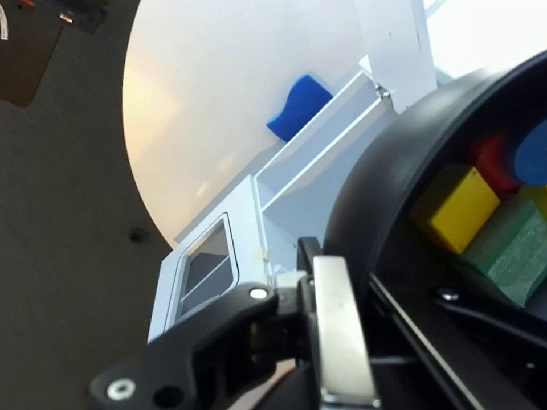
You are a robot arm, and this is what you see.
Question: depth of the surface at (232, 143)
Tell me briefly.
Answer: In this image, the depth of the surface at (232, 143) is roughly 76.0 cm.

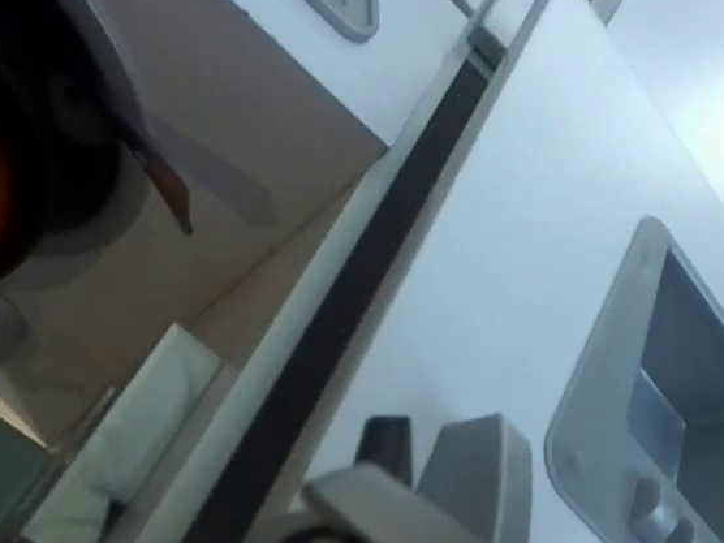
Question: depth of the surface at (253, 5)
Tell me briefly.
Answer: In this image, the depth of the surface at (253, 5) is roughly 28.7 cm.

